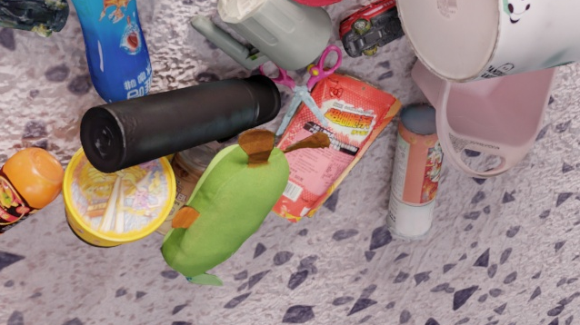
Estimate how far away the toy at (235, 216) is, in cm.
96.8
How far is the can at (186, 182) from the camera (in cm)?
102.7
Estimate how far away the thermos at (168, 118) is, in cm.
90.5
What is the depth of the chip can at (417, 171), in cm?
119.8
